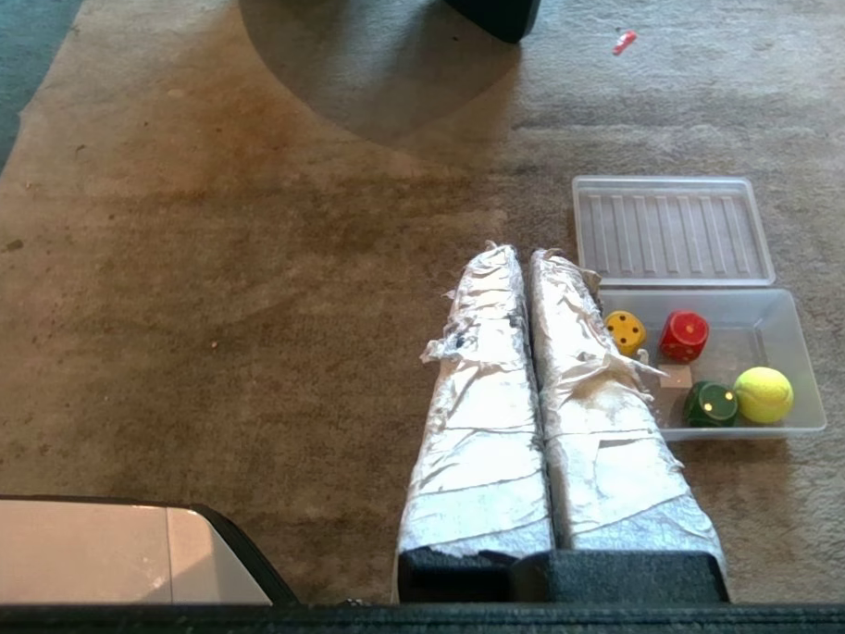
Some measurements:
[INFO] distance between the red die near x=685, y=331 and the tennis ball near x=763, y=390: 11.2 cm
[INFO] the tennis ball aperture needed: 6.3 cm
